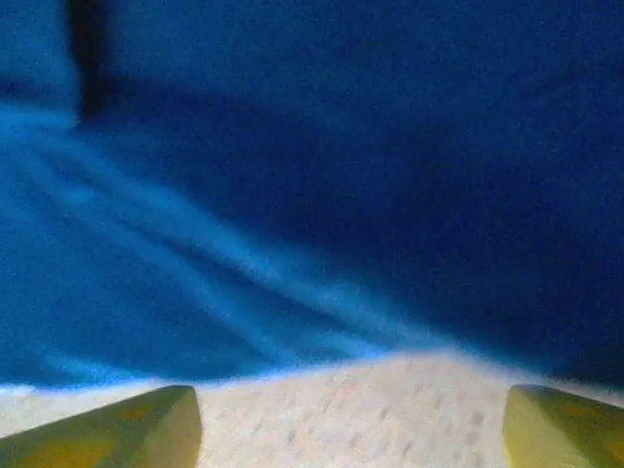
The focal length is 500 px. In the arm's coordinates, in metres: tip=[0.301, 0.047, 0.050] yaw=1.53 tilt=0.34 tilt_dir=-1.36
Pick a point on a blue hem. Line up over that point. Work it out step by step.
Blue hem: pixel (254, 297)
Spot straight below the gripper: (400, 289)
Offset right in the picture: about -0.032 m
Offset up in the picture: about 0.003 m
Picture right, in the arm's axes = (cos(yaw), sin(yaw)) = (cos(1.53), sin(1.53)) = (0.041, 0.999)
Picture up, in the arm's axes = (-sin(yaw), cos(yaw)) = (-0.999, 0.041)
Move = offset right * picture right + offset up * picture up = -0.032 * (0.041, 0.999) + 0.003 * (-0.999, 0.041) = (-0.004, -0.032) m
Target = tip + move = (0.301, 0.047) + (-0.004, -0.032) = (0.297, 0.015) m
Distance to move = sqrt((-0.004)^2 + (-0.032)^2) = 0.032 m
Lined up already (within 0.02 m)? 0.032 >= 0.02, so no
